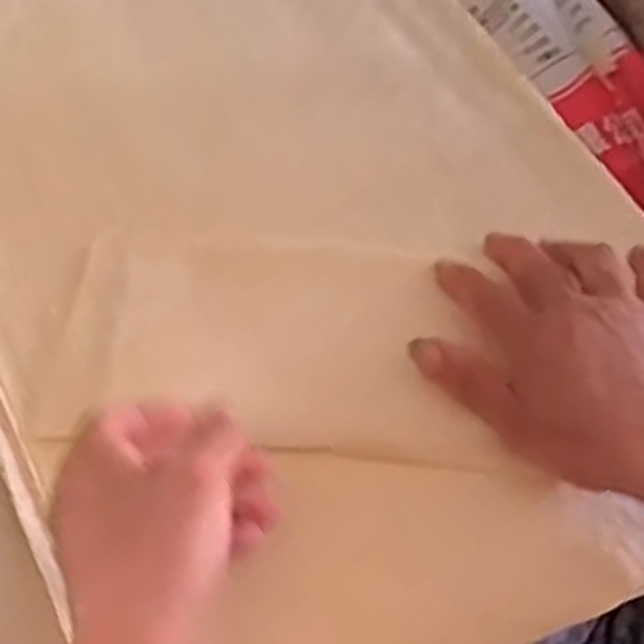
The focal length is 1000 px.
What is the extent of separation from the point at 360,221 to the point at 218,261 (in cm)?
7.8

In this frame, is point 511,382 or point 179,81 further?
point 179,81

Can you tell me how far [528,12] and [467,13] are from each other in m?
0.03

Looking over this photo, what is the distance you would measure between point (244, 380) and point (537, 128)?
222 millimetres

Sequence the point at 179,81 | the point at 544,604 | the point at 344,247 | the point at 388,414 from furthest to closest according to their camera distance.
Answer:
the point at 179,81
the point at 344,247
the point at 388,414
the point at 544,604

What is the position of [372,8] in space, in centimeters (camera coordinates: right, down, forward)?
(2.8, -18.3, 63.1)

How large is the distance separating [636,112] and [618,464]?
0.29 m

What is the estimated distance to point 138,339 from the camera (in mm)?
475

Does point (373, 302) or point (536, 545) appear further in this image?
point (373, 302)

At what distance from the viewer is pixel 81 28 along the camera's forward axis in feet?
2.00

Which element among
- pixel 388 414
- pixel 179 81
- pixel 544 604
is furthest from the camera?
pixel 179 81

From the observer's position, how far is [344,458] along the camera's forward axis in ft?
1.43

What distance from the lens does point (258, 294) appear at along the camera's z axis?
493 millimetres

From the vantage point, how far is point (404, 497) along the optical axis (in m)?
0.43

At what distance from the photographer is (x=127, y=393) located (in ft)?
1.50

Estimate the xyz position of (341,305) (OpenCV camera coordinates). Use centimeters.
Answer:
(0.9, -0.7, 49.0)

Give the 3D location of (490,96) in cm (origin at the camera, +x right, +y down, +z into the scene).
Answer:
(9.1, -12.1, 58.1)

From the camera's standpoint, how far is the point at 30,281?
0.49 meters

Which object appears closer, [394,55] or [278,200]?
[278,200]

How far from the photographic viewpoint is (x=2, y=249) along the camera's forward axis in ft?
1.66

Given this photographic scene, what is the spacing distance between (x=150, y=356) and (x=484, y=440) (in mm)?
158

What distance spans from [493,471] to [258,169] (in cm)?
20.9

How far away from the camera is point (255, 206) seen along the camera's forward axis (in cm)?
52.7
